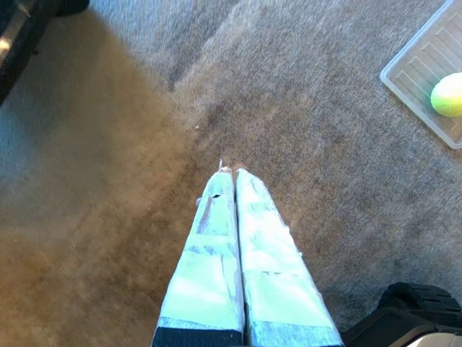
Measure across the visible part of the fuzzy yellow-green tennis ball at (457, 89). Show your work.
Real size: about 6.6 cm
Endpoints: (457, 72), (457, 116)
Apparent size = 116 - 72 = 44 px
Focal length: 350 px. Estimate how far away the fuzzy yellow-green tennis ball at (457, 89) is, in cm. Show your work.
Depth = focal length * real size / apparent size = 350 * 6.6 / 44 = 52.5 cm
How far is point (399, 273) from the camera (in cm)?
58.1
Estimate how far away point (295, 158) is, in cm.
57.6
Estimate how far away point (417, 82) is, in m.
0.575
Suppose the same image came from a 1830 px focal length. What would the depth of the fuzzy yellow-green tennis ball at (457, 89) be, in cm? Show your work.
Depth = focal length * real size / apparent size = 1830 * 6.6 / 44 = 274.5 cm
